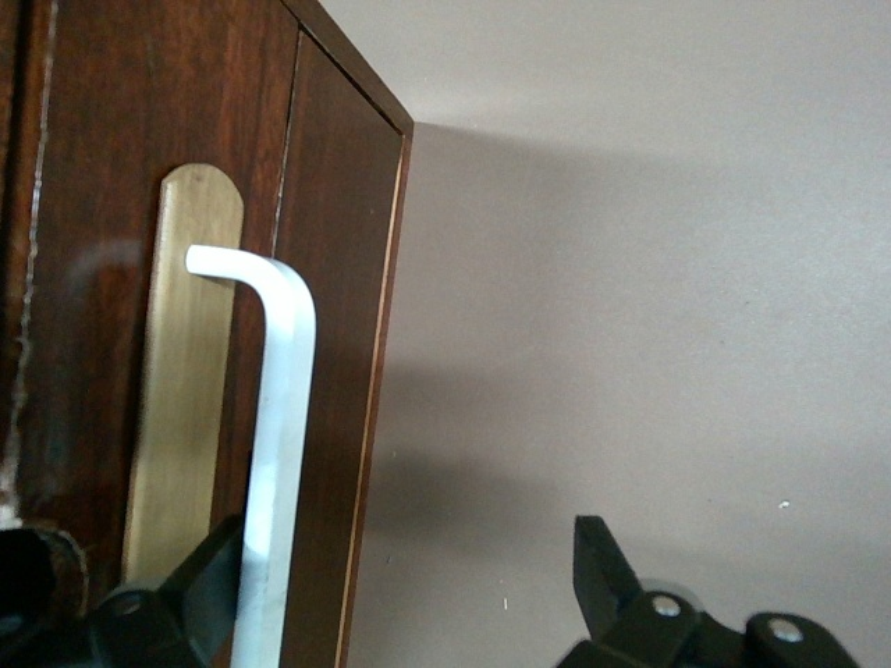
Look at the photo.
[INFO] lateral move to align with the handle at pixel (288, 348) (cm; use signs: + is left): +3
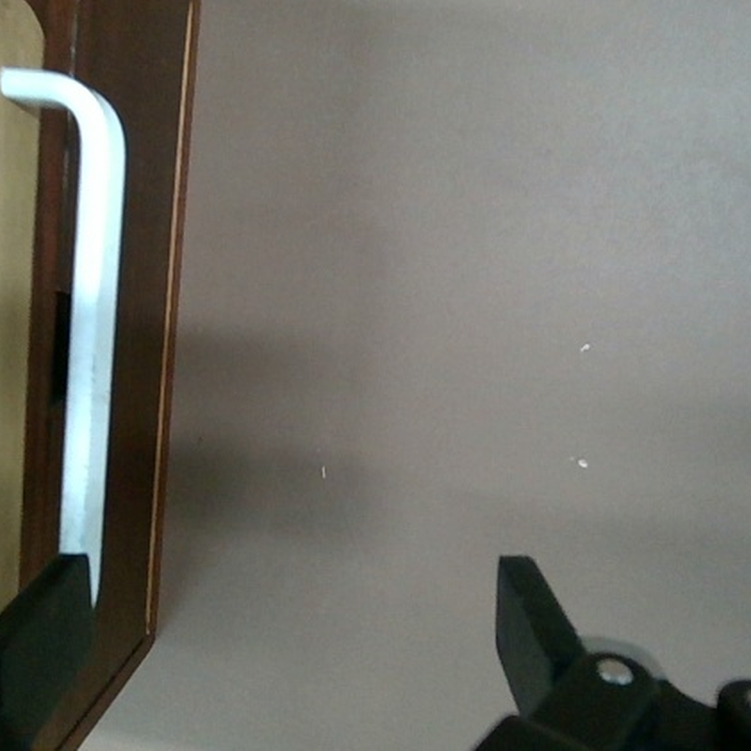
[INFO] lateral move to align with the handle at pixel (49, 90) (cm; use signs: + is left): +7
